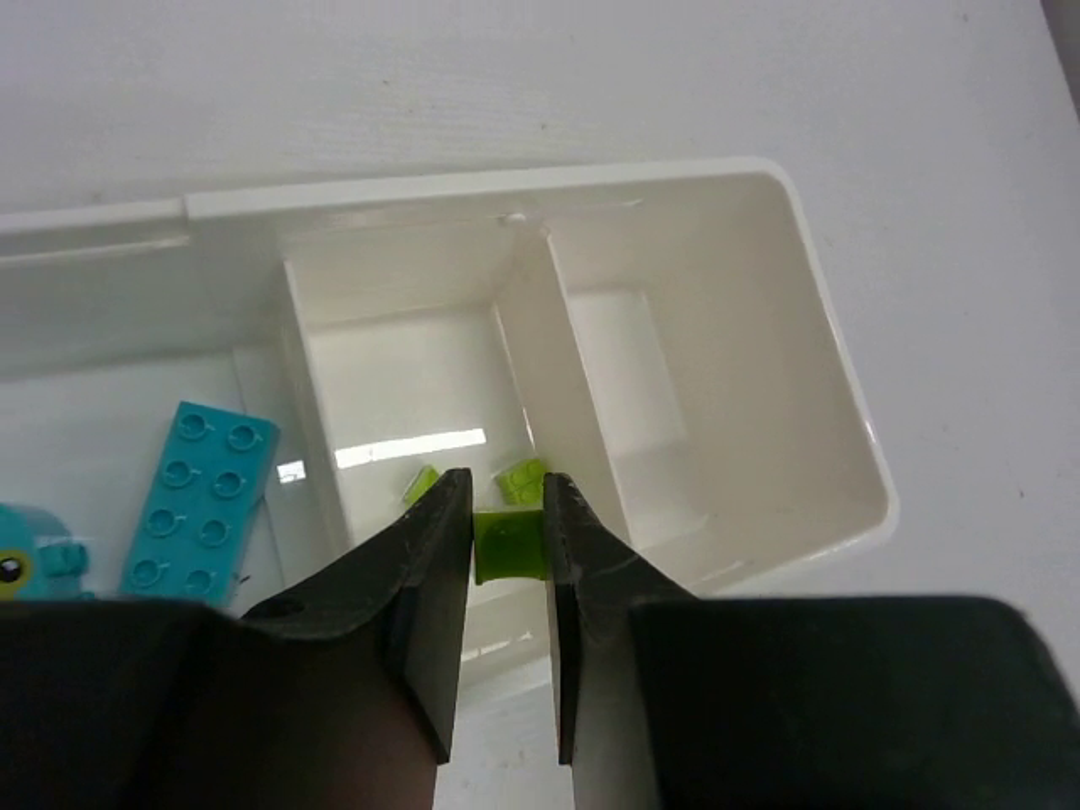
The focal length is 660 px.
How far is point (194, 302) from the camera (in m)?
0.210
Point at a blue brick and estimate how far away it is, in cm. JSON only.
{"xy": [189, 544], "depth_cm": 21.2}
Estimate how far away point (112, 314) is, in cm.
20.2
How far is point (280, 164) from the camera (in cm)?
27.3
